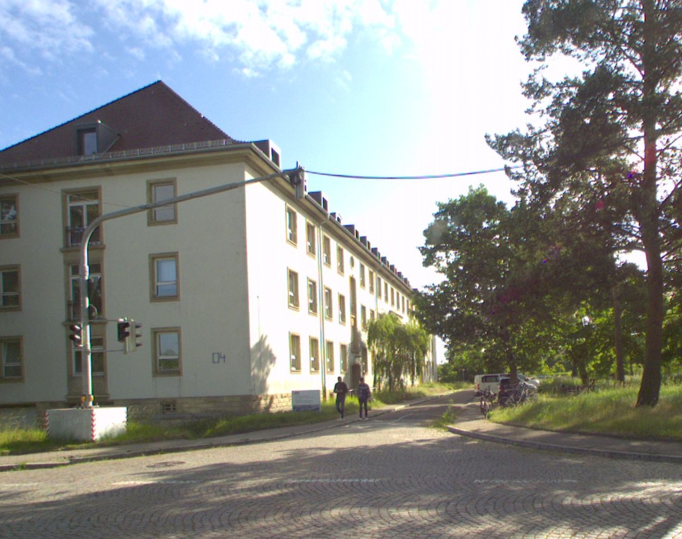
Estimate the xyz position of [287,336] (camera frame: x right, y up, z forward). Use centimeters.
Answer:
(-267, -354, 2920)

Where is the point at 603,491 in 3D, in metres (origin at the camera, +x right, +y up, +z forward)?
(3.29, -2.69, 5.98)

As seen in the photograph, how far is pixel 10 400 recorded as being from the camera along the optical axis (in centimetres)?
2844

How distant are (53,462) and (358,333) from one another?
98.5 feet

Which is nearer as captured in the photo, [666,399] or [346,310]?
[666,399]

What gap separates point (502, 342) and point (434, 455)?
68.9ft

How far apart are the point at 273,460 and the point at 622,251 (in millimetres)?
10457

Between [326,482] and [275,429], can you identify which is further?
[275,429]

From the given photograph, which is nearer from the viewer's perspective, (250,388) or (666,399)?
(666,399)

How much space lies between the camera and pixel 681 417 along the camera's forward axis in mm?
13145

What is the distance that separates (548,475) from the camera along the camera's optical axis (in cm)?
732

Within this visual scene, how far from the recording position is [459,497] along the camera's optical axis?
20.5 feet

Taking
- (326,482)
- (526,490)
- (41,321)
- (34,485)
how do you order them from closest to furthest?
(526,490) → (326,482) → (34,485) → (41,321)

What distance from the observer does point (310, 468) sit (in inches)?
369

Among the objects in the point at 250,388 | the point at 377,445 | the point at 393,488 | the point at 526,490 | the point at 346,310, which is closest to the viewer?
the point at 526,490

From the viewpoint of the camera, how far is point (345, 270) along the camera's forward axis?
40559mm

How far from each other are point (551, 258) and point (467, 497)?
11.3m

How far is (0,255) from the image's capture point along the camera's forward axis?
29929 millimetres

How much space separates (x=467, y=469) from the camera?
836cm

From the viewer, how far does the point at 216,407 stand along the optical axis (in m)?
25.1

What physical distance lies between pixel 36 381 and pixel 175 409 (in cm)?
739

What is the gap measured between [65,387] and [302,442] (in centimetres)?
1793

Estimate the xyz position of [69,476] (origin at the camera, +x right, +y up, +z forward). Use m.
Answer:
(-4.93, -3.79, 10.32)
